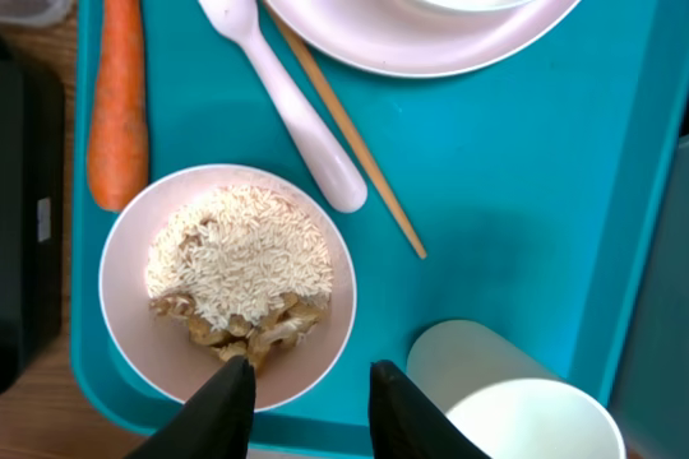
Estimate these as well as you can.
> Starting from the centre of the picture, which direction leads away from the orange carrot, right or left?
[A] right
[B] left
A
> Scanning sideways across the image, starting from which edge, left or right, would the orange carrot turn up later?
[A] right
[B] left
A
